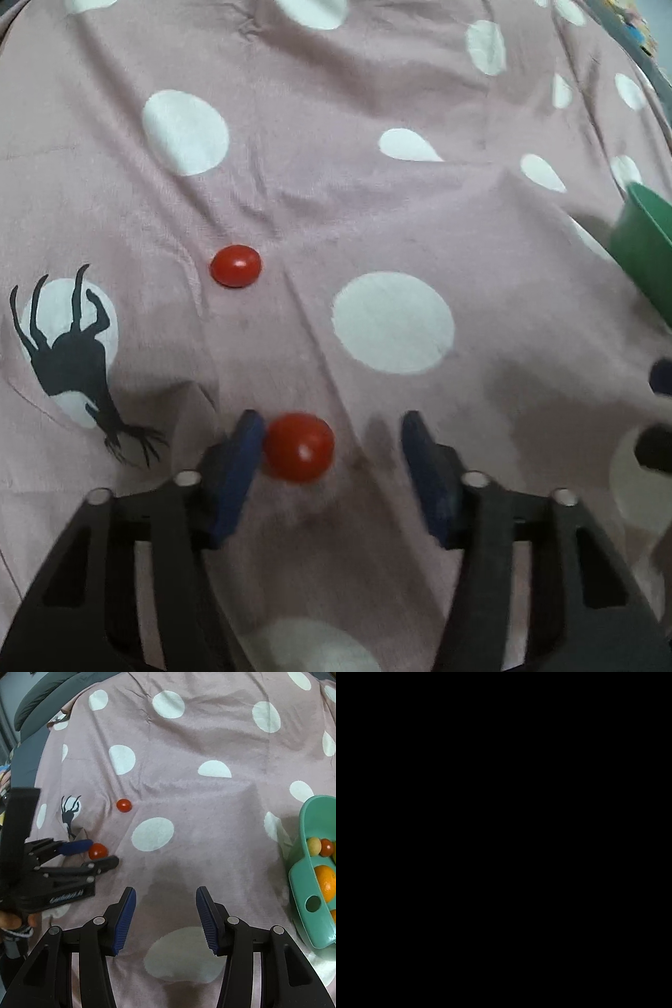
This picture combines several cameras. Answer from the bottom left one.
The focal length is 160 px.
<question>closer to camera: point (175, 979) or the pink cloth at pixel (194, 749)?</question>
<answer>point (175, 979)</answer>
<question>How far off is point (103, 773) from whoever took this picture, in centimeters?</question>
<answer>30.0</answer>
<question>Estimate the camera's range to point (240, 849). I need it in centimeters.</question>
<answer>18.6</answer>
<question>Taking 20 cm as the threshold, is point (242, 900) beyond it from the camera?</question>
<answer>no</answer>
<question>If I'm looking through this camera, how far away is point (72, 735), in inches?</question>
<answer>11.3</answer>
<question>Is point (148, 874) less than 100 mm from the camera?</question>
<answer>no</answer>
